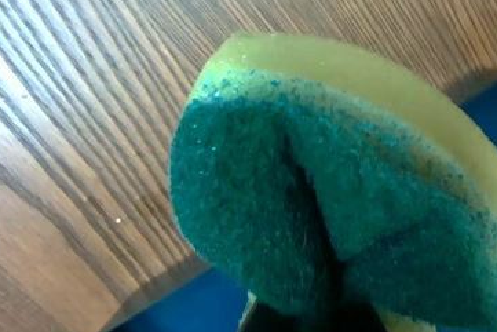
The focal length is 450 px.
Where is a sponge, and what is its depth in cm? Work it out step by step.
Position in the image: (353, 199)
Endpoints: (242, 283), (458, 110)
Apparent span = √((458 − 242)² + (283 − 110)²) = 277 px
True span ≈ 4.7 cm
Depth = focal length × true span / apparent span = 450 × 4.7 / 277 = 7.6 cm
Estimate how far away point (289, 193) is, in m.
0.071
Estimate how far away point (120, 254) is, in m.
0.245
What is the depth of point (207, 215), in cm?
7.2
